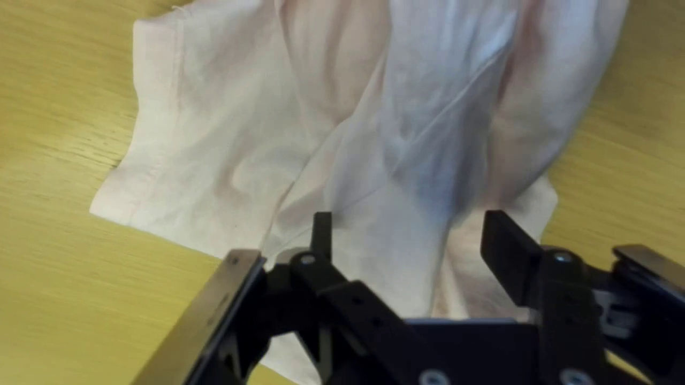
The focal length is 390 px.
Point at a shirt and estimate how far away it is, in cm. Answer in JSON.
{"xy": [213, 155], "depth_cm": 20.1}
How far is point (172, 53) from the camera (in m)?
0.174
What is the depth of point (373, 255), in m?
0.173
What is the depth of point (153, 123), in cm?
19.2
